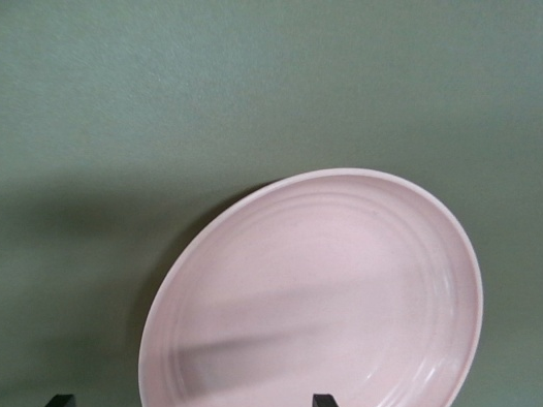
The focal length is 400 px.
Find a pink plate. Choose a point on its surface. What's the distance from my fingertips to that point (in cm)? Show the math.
Where the fingertips would meet: at (194, 403), depth ≈ 16.4 cm
Pink plate: at (332, 283), depth ≈ 22.6 cm
Ahead = object depth - fingertip depth = 22.6 - 16.4 = 6.2 cm
Right of the fingertips ≈ 7.4 cm
Down from the fingertips ≈ -4.5 cm
Distance = √(ahead² + right² + down²) = √(6.2² + 7.4² + (-4.5)²) = 10.7 cm
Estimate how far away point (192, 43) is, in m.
0.178
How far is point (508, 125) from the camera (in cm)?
23.0
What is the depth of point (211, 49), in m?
0.180
